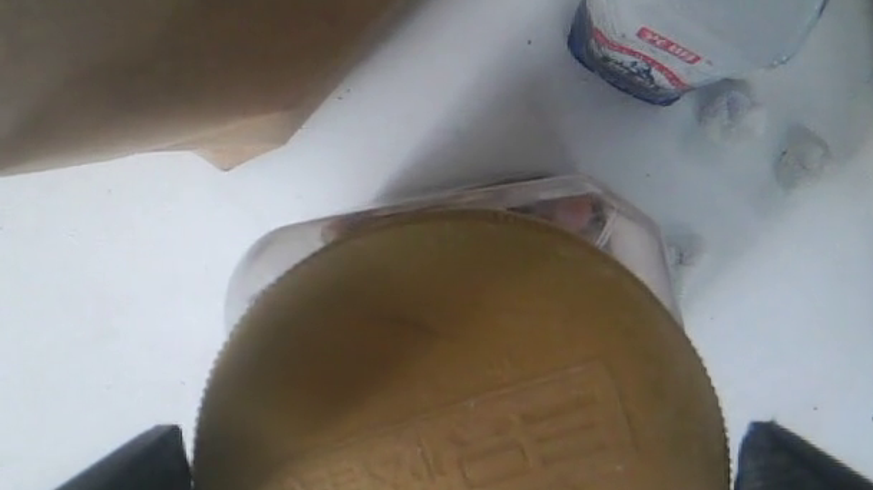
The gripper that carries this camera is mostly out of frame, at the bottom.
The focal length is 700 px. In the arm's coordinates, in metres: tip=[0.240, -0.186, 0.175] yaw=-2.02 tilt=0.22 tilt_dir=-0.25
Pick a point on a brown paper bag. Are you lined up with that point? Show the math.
Brown paper bag: at (122, 63)
Going straight down, the gripper lands at: (466, 474)
Offset right in the picture ≈ -0.066 m
Offset up in the picture ≈ 0.070 m
Picture right, in the arm's axes = (cos(yaw), sin(yaw)) = (cos(-2.02), sin(-2.02)) = (-0.434, -0.901)
Picture up, in the arm's axes = (-sin(yaw), cos(yaw)) = (0.901, -0.434)
Move = offset right * picture right + offset up * picture up = -0.066 * (-0.434, -0.901) + 0.070 * (0.901, -0.434) = (0.092, 0.029) m
New position = tip + move = (0.240, -0.186) + (0.092, 0.029) = (0.332, -0.157) m
Length of the move = sqrt(0.092^2 + 0.029^2) = 0.096 m
Lined up (within 0.02 m)? 0.096 >= 0.02, so no
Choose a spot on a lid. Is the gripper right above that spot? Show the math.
Lid: at (460, 460)
Going straight down, the gripper lands at: (466, 474)
Offset right in the picture ≈ 0.000 m
Offset up in the picture ≈ 0.005 m
Picture right, in the arm's axes = (cos(yaw), sin(yaw)) = (cos(-2.02), sin(-2.02)) = (-0.434, -0.901)
Picture up, in the arm's axes = (-sin(yaw), cos(yaw)) = (0.901, -0.434)
Move = offset right * picture right + offset up * picture up = 0.000 * (-0.434, -0.901) + 0.005 * (0.901, -0.434) = (0.005, -0.002) m
New position = tip + move = (0.240, -0.186) + (0.005, -0.002) = (0.245, -0.188) m
Length of the move = sqrt(0.005^2 + (-0.002)^2) = 0.005 m
Lined up (within 0.02 m)? 0.005 < 0.02, so yes
